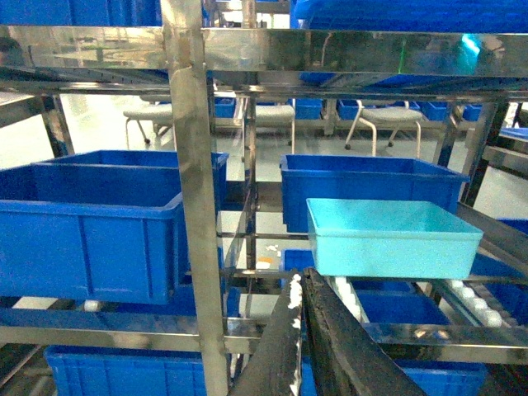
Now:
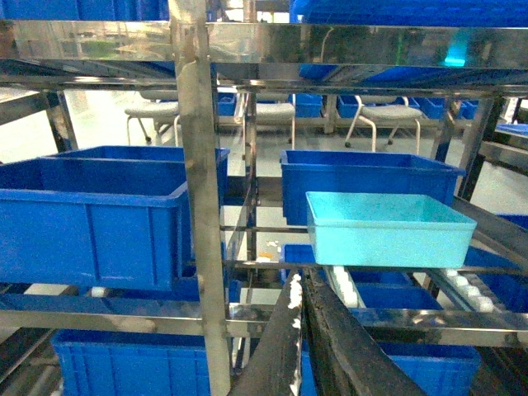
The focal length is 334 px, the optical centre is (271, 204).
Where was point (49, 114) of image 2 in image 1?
[44, 118]
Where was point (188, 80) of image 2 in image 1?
[182, 85]
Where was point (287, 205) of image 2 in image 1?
[287, 211]
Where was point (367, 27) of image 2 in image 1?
[369, 33]
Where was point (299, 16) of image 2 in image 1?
[300, 21]
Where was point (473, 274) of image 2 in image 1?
[480, 285]
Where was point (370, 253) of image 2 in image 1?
[373, 264]
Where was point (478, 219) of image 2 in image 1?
[483, 227]
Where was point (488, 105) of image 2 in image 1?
[492, 109]
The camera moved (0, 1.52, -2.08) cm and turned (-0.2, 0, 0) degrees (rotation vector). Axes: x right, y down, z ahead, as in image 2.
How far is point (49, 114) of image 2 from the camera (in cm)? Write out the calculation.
Match in image 1: (44, 118)
Lens distortion: small
With the camera's turn undone = (44, 118) rotated by (0.2, 0, 0) degrees = (44, 117)
Shift in x = 44 - 49 = -5 px, too small to triangulate
Depth ~ 113.6 cm
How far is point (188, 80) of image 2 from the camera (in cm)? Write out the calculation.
Match in image 1: (182, 85)
Lens distortion: small
With the camera's turn undone = (182, 85) rotated by (0.2, 0, 0) degrees = (182, 84)
Shift in x = 182 - 188 = -6 px, too small to triangulate
Depth ~ 35.1 cm
